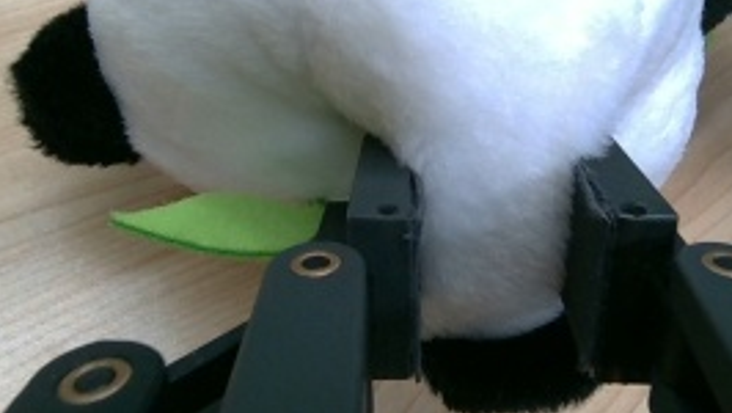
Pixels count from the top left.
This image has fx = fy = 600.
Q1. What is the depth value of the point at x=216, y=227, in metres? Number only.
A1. 0.120

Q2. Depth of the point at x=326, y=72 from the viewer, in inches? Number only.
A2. 3.6

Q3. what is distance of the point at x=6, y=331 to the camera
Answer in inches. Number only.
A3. 5.7

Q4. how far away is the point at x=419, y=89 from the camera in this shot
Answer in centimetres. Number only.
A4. 8.4

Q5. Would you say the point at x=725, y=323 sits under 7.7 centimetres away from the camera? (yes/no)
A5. Yes

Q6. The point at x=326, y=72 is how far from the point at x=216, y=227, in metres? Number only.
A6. 0.044

